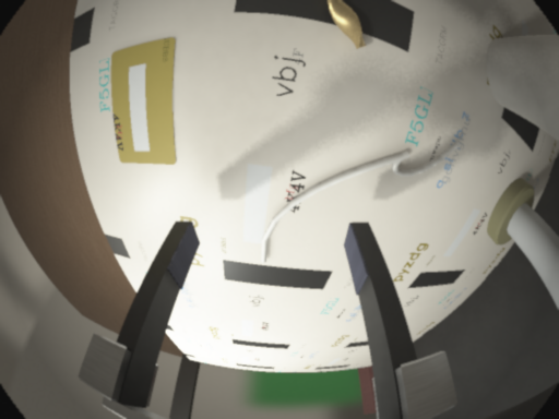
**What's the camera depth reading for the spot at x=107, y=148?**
11.7 cm.

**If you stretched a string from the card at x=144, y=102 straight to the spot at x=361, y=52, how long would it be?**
13.6 cm.

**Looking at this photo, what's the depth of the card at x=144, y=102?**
10.0 cm.

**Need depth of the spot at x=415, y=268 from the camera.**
18.9 cm.

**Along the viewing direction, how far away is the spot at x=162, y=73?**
9.1 cm.

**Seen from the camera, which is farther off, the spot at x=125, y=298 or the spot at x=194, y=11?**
The spot at x=125, y=298.

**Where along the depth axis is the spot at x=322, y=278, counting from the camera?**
19.2 cm.

